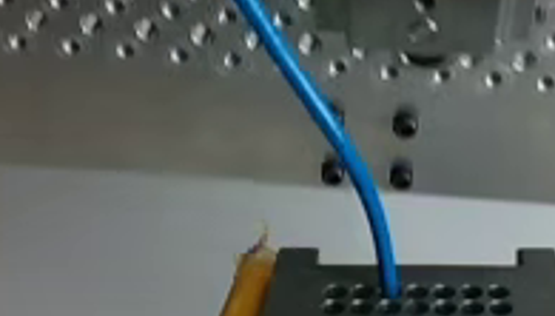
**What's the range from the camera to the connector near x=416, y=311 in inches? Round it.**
The connector near x=416, y=311 sits about 4 inches away.

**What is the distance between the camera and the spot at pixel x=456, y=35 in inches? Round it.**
7 inches.

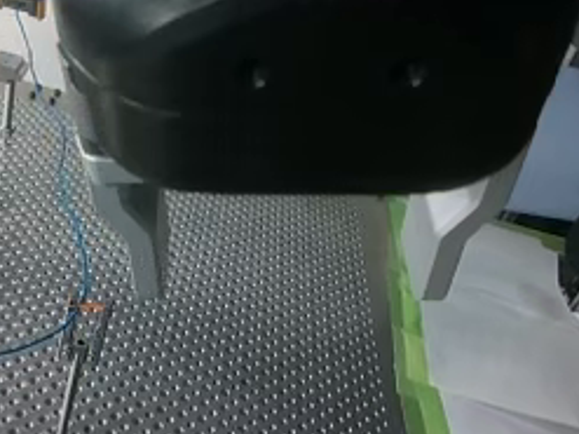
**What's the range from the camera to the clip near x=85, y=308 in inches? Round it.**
The clip near x=85, y=308 sits about 20 inches away.

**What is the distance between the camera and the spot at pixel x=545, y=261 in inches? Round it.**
45 inches.

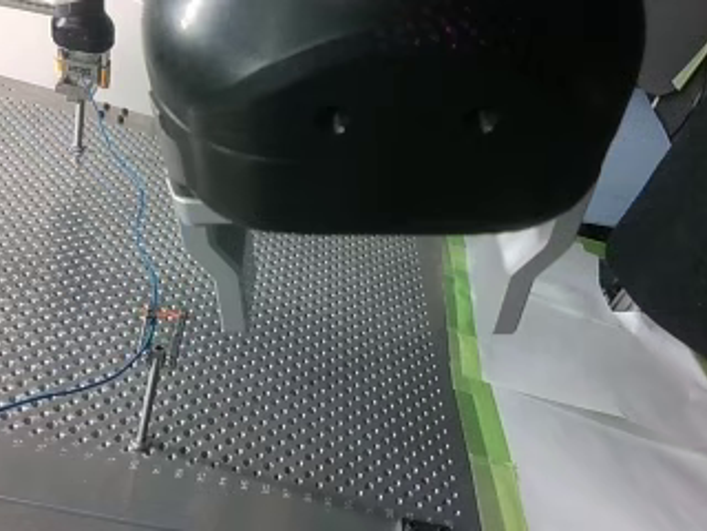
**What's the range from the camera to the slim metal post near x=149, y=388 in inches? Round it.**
The slim metal post near x=149, y=388 sits about 22 inches away.

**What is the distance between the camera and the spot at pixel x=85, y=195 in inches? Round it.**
34 inches.

